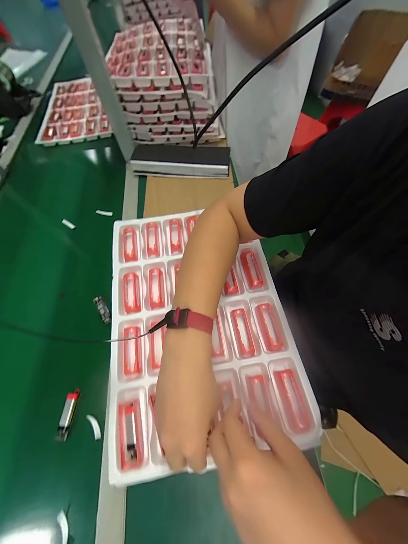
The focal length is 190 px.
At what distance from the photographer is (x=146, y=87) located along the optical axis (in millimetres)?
510

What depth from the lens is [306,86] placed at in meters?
0.56

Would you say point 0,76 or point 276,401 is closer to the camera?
point 276,401

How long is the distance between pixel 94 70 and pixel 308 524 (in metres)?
0.80

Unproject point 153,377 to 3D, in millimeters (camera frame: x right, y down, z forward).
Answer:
(-83, 172, 318)

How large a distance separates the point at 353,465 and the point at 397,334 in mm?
1126

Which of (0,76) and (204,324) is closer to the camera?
(204,324)

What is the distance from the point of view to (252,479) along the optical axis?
16.3 centimetres

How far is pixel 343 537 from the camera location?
0.492 ft

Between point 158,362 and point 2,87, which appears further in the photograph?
point 2,87

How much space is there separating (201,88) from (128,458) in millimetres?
795

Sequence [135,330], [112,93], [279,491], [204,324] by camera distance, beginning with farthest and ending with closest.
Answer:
[112,93], [135,330], [204,324], [279,491]

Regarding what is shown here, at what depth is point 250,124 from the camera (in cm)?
63.9

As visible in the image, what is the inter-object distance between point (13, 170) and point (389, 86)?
143.8 centimetres

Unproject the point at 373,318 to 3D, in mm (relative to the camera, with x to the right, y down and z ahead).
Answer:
(194, 54, 223)

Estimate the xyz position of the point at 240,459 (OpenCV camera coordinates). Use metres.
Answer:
(0.033, 0.169, 0.176)

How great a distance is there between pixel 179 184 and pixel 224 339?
480 millimetres

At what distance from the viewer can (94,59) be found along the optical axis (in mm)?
423

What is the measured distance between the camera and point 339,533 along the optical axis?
150 millimetres

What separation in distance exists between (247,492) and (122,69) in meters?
0.85

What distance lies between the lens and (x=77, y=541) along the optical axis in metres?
0.73

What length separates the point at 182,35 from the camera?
2.208 feet

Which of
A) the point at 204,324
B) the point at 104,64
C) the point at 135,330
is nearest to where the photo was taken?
the point at 204,324
